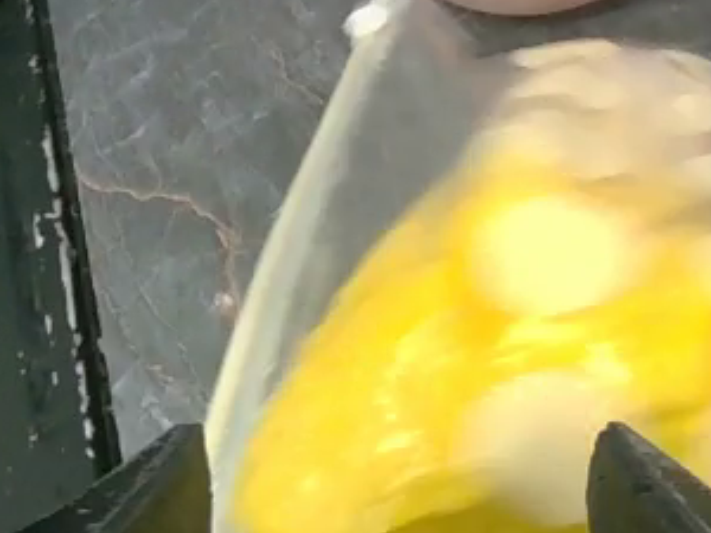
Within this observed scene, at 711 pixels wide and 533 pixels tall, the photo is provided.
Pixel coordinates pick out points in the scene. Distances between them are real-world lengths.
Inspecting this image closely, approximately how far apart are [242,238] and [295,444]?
168 millimetres

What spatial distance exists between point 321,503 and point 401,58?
8.70 inches

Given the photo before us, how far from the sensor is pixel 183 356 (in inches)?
13.45

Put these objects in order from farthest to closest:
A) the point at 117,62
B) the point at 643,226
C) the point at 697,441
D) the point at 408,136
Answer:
the point at 117,62 → the point at 408,136 → the point at 643,226 → the point at 697,441

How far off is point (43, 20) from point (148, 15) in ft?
0.145

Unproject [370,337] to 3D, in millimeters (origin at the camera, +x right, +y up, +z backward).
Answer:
(3, -14, -201)

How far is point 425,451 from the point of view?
0.187 m

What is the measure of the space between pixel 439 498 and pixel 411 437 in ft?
0.041

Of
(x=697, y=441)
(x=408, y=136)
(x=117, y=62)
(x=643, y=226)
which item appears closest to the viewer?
(x=697, y=441)

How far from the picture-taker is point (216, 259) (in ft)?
1.170

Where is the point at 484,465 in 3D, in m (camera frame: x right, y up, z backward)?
(0.024, -0.036, -0.182)

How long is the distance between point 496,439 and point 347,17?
0.251 metres

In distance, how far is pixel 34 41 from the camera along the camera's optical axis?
0.410m

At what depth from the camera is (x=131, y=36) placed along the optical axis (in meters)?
0.407

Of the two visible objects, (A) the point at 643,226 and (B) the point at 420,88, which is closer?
(A) the point at 643,226

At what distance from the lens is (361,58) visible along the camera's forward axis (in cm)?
38.4

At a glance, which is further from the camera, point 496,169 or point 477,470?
point 496,169

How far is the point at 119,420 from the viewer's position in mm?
334

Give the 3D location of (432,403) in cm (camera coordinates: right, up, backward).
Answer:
(1.5, -2.6, -18.9)

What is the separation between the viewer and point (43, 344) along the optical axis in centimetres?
34.8

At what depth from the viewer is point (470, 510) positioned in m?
0.184

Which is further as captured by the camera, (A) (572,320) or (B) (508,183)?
(B) (508,183)

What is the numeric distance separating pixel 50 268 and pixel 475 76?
165 millimetres
